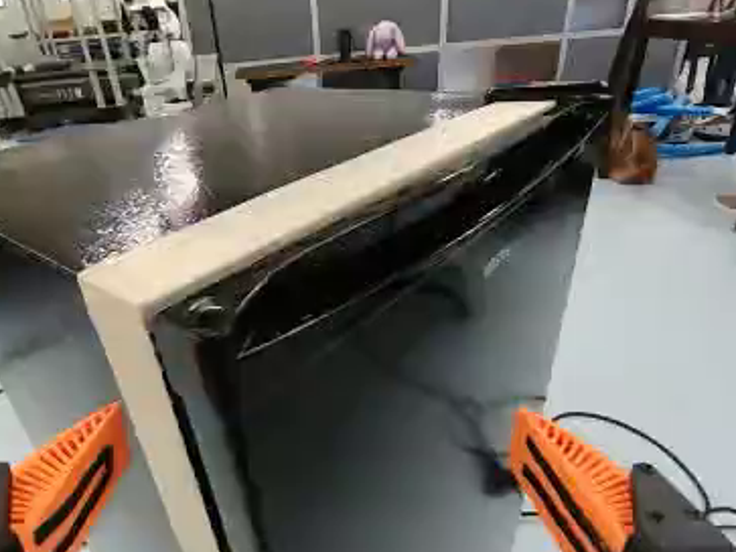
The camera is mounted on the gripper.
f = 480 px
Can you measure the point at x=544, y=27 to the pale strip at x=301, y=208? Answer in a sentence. In the real scene, the point at x=544, y=27 and the pale strip at x=301, y=208 are separated by 3950 millimeters, point to point.
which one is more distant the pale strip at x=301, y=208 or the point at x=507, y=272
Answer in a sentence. In terms of distance to the camera, between the pale strip at x=301, y=208 and the point at x=507, y=272 the larger belongs to the point at x=507, y=272.
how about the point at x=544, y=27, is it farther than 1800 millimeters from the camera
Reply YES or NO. YES
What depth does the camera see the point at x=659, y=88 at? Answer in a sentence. Measured from the camera, the point at x=659, y=88 is 3887 millimeters away.
